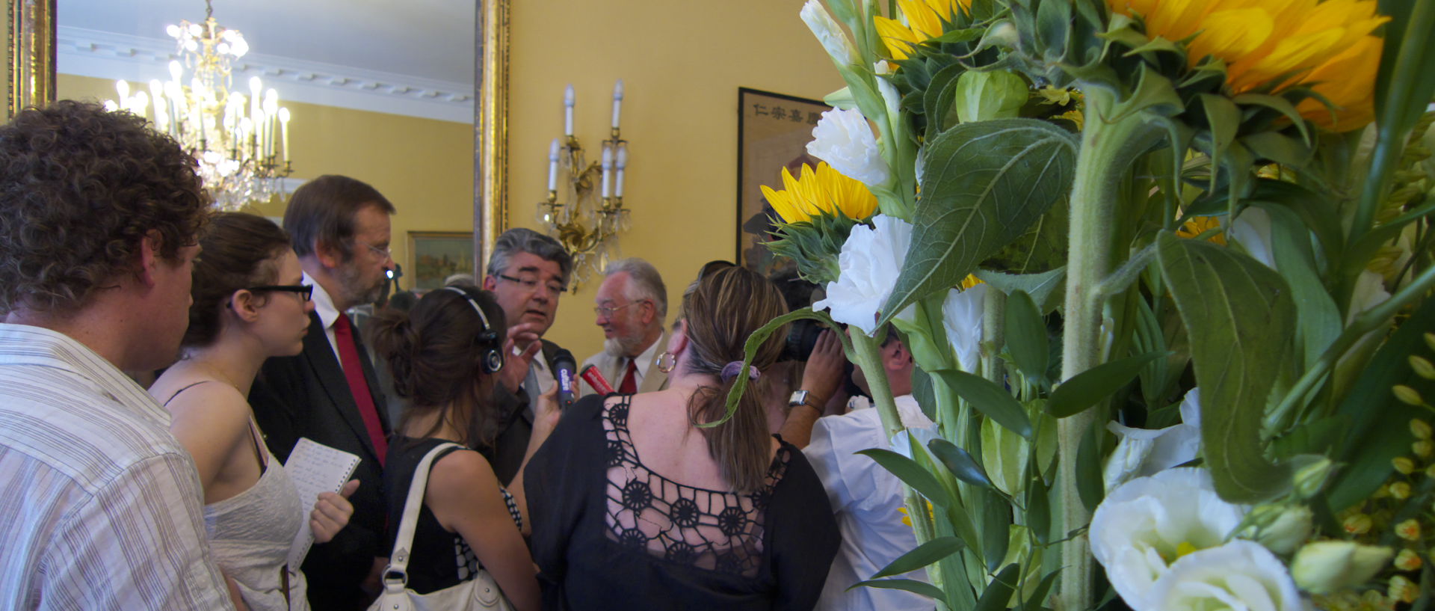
Say the depth of the green leaf located at <1232, 354>. (in m) Answer in a sentence.
That's 0.53 m.
Tell me the distance between the green leaf located at <1232, 354> and the black headphones located at <485, 334>. (in m) Tell me briefly.
1.34 m or so.
Identify whichever of the spiral notepad and the man in dark suit located at <527, 317> lies farther from the camera. Answer in a sentence.
I'd go with the man in dark suit.
